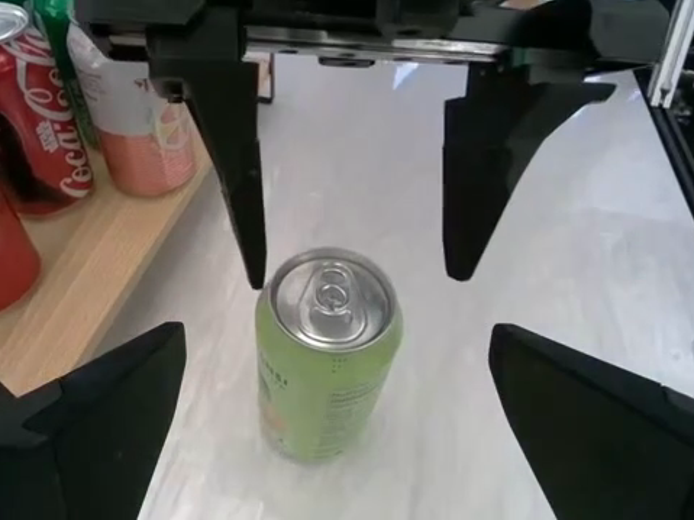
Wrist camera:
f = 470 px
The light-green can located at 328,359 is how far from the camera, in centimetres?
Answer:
Roughly 18.0 centimetres.
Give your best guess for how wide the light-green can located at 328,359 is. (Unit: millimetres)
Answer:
Roughly 56 millimetres.
